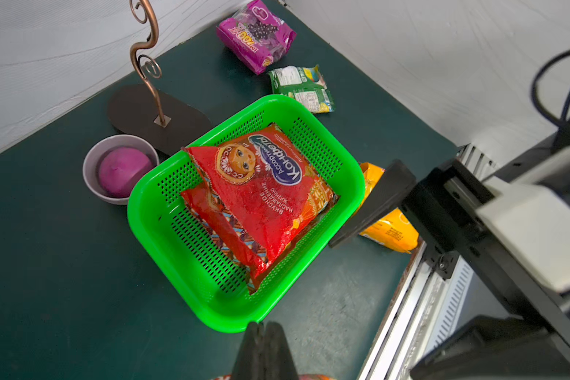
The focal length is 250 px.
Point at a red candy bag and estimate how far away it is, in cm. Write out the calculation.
Position in the image: (267, 193)
Edges: (209, 226), (304, 157)
Size in pixels = sqrt((304 - 209)**2 + (226 - 157)**2) = 117 px
True size ~ 21.0 cm
Distance = focal length * true size / size in pixels = 250 * 21.0 / 117 = 44.9 cm
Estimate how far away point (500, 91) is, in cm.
60.0
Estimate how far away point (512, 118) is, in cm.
61.8
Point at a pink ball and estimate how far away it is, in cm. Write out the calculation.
Position in the image: (126, 164)
Edges: (105, 189), (139, 150)
Size in pixels = sqrt((139 - 105)**2 + (189 - 150)**2) = 52 px
True size ~ 8.1 cm
Distance = focal length * true size / size in pixels = 250 * 8.1 / 52 = 38.9 cm
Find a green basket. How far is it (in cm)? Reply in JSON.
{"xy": [204, 276], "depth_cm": 43.7}
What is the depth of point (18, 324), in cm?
36.0
